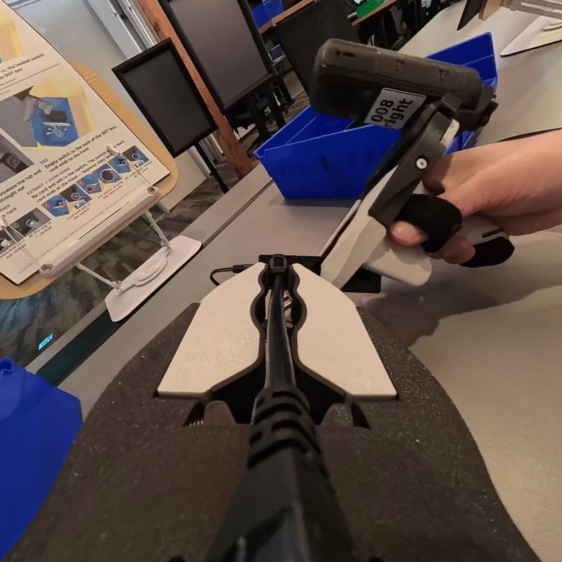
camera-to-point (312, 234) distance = 0.356 m
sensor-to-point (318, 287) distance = 0.106 m
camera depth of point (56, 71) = 0.357 m
